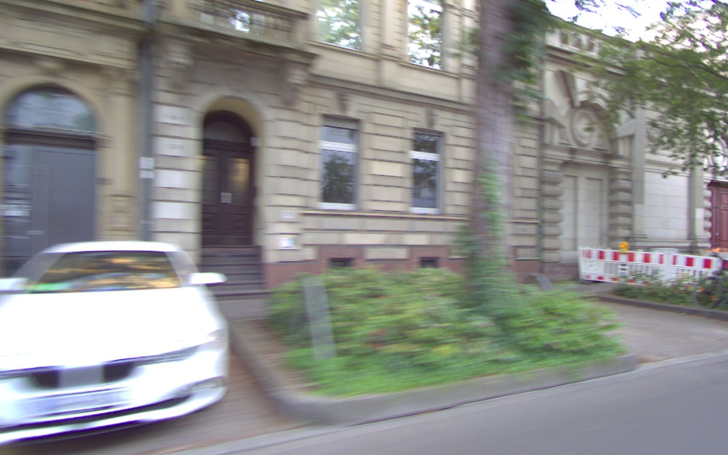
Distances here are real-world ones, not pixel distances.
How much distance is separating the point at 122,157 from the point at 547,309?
772cm

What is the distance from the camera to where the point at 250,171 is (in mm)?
10902

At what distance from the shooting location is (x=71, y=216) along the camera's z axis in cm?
845

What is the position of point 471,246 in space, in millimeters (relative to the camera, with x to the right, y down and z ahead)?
(1258, 210, 5057)

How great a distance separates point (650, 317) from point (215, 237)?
31.3 feet

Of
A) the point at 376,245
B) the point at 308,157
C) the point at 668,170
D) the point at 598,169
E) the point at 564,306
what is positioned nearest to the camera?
the point at 564,306

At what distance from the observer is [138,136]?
28.8 ft

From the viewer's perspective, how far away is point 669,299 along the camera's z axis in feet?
31.7

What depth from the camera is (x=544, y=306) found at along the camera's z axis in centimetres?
515

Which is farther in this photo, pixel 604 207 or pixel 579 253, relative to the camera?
pixel 604 207

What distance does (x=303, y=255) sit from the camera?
10.0 meters

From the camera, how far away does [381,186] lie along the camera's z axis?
11.0 m

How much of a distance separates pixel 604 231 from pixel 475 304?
1241 cm

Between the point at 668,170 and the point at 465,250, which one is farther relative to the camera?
the point at 668,170

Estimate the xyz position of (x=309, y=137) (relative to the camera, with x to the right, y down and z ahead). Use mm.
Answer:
(-1239, -2001, 10139)

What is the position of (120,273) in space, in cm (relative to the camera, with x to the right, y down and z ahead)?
(-325, 59, 595)

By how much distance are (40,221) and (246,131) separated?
463 centimetres

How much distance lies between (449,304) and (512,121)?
2.26 meters

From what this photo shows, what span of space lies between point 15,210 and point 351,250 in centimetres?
650

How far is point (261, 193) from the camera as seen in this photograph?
1019 cm

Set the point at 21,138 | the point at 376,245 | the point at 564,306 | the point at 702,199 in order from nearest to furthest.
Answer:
1. the point at 564,306
2. the point at 21,138
3. the point at 376,245
4. the point at 702,199

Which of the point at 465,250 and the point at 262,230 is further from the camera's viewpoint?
the point at 262,230

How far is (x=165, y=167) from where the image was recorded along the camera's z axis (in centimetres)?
871
